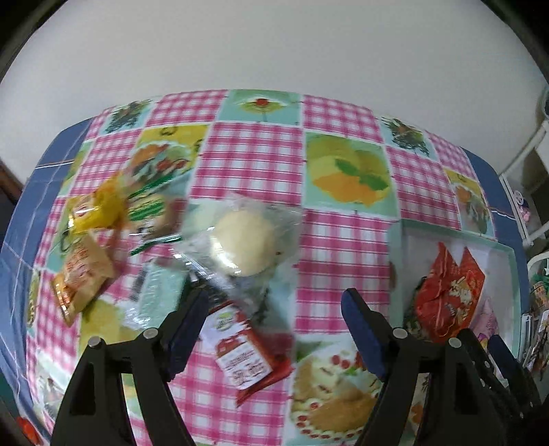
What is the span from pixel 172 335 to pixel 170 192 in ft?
0.637

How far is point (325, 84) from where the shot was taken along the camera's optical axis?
0.890 ft

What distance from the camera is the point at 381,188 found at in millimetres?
230

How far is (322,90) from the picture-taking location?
11.08 inches

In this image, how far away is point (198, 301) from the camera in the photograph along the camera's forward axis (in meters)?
0.094

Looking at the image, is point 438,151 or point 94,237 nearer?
point 94,237

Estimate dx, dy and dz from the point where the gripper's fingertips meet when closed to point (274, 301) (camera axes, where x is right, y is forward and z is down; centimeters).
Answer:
(0.1, 5.1, 2.4)

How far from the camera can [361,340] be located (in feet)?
0.261

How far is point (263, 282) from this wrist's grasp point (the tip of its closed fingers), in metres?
0.033

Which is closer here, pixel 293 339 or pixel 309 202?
pixel 293 339

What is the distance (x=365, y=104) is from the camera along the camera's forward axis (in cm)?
29.0

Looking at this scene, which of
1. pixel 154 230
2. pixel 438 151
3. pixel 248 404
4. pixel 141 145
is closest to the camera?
pixel 248 404

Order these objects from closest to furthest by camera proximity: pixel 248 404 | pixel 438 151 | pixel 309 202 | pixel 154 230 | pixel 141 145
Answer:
pixel 248 404
pixel 154 230
pixel 309 202
pixel 141 145
pixel 438 151

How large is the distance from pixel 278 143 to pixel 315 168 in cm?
5.9

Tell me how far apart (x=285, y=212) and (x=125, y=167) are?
0.236m

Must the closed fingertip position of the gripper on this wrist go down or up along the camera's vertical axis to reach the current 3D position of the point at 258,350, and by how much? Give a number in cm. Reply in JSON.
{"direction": "down", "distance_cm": 5.2}

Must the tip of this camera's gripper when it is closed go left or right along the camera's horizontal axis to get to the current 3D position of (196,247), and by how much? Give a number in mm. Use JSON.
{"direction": "left", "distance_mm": 67}

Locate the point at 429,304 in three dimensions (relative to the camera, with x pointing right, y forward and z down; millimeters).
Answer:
(120, 123, 53)

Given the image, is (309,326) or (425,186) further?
(425,186)

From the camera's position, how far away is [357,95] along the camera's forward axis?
27.8 cm

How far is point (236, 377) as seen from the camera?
0.133 metres

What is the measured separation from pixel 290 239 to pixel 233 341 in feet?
0.358

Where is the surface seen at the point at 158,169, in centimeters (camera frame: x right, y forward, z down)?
(-14.7, 23.2, -8.5)

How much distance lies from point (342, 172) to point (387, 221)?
79mm

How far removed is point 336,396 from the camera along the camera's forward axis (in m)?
0.145

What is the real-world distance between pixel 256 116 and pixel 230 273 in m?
0.225

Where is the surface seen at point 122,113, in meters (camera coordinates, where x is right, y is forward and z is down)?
(-0.284, 0.269, -0.231)
